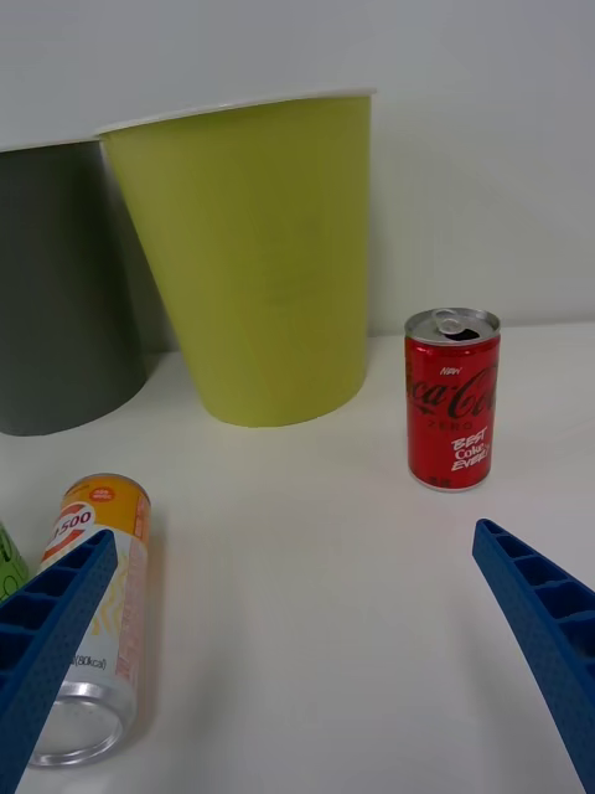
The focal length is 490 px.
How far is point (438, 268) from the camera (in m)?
0.496
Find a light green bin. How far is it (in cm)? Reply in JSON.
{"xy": [254, 254], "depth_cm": 32.3}
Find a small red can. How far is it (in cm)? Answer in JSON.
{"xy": [453, 397], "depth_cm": 26.9}
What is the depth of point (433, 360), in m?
0.263
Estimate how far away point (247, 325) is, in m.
0.353
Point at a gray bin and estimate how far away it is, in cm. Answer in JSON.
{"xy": [56, 292], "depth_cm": 39.0}
